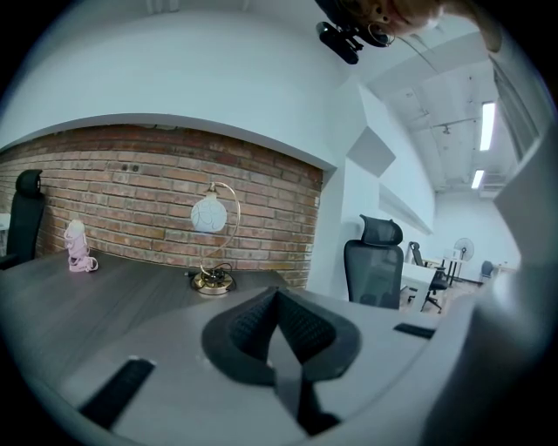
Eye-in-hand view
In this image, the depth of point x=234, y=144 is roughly 0.608 m.
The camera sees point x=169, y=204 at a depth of 0.505 m.
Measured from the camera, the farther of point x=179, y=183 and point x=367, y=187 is point x=367, y=187.
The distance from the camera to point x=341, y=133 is 0.692 m.
